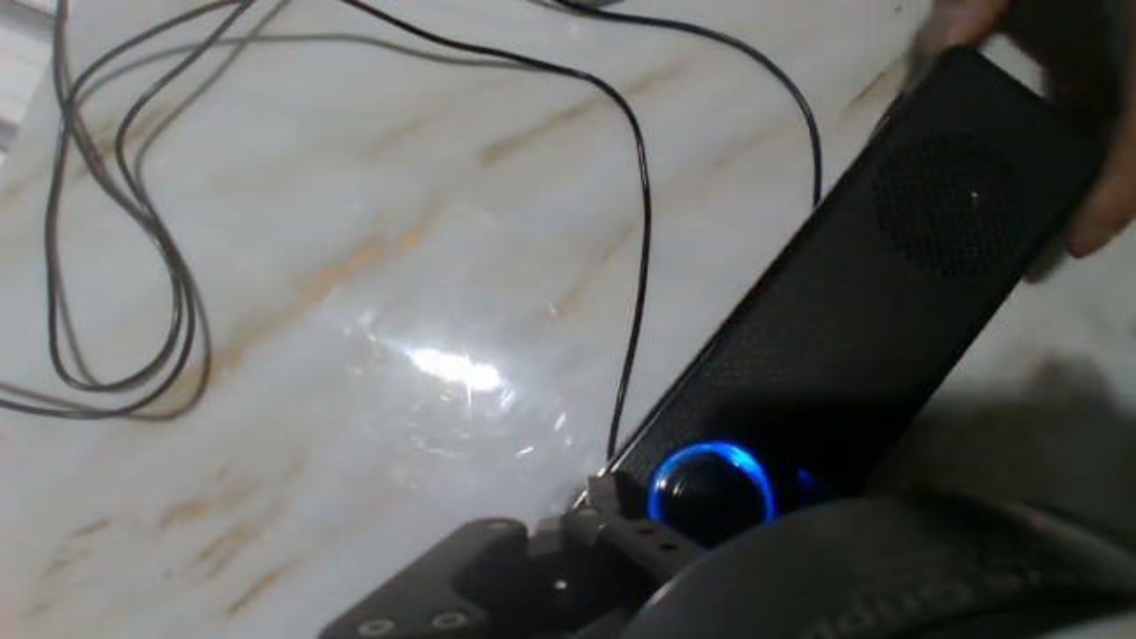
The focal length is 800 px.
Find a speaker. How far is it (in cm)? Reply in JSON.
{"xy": [819, 371], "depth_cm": 22.1}
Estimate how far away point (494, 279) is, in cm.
29.6
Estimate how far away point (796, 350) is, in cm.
22.2
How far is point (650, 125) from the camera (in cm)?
30.3
